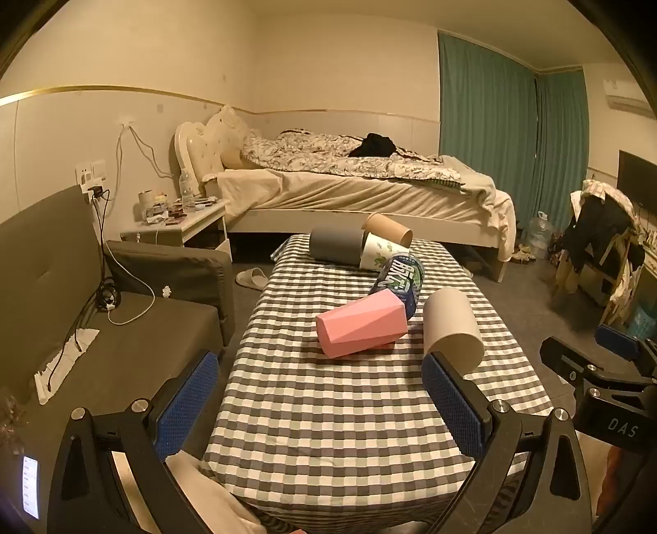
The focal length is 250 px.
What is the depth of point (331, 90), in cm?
213.0
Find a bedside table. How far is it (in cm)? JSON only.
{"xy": [178, 228], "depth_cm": 85.9}
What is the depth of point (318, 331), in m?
0.280
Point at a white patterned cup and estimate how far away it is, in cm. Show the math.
Pixel: (379, 252)
Endpoints: (377, 271), (389, 241)
Apparent size = sqrt((389 - 377)^2 + (271 - 241)^2) = 32 px
Real size ≈ 5.8 cm
Distance = focal length * real size / apparent size = 250 * 5.8 / 32 = 45.3 cm
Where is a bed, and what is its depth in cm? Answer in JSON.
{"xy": [361, 185], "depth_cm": 125.3}
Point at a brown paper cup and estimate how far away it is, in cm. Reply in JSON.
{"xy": [388, 229], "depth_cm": 48.2}
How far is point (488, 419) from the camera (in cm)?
5.7
